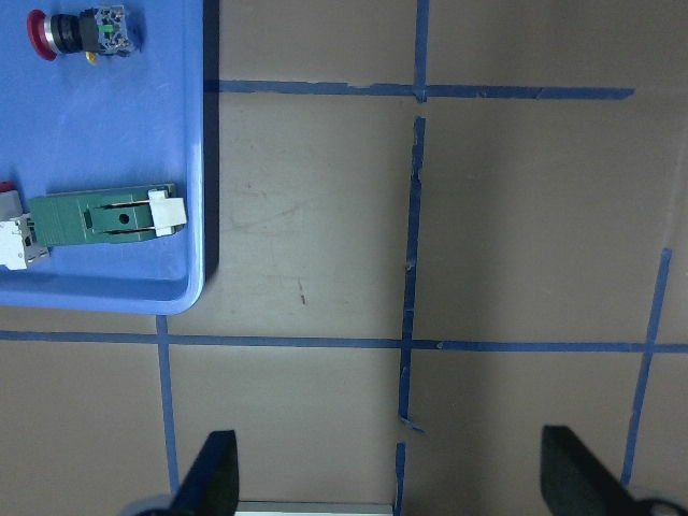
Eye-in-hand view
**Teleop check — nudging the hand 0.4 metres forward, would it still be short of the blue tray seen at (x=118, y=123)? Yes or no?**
no

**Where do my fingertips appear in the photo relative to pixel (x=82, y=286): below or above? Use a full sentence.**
In the photo, the fingertips are below pixel (x=82, y=286).

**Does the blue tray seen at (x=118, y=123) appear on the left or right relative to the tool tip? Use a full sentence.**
To center on the blue tray seen at (x=118, y=123), the arm must translate left.

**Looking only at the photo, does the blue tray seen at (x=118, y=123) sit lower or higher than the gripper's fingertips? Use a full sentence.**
The blue tray seen at (x=118, y=123) is higher in the photo.

